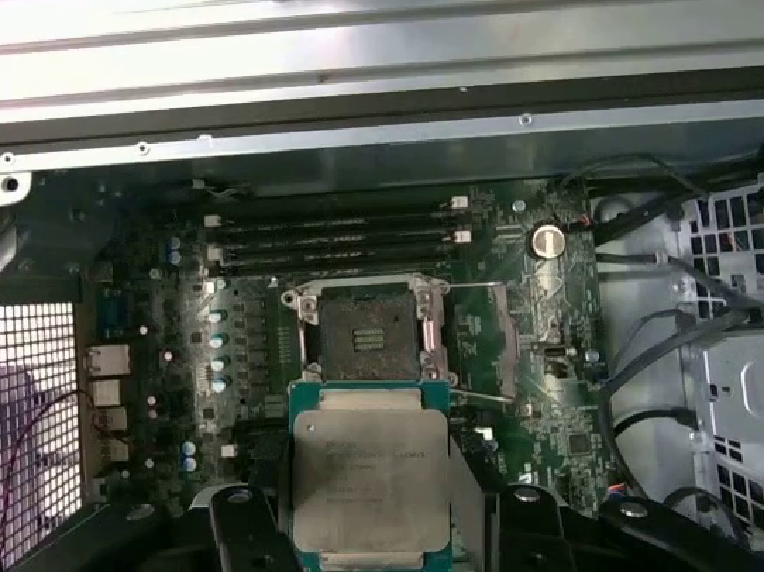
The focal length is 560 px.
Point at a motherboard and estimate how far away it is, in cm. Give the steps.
Position in the image: (230, 297)
Edges: (89, 364), (599, 345)
Apparent span = sqrt((599 - 89)^2 + (364 - 345)^2) = 510 px
True span: about 30.0 cm
Distance = focal length * true span / apparent span = 560 * 30.0 / 510 = 32.9 cm
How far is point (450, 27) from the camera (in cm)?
37.9
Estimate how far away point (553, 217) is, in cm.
34.4
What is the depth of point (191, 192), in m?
0.319
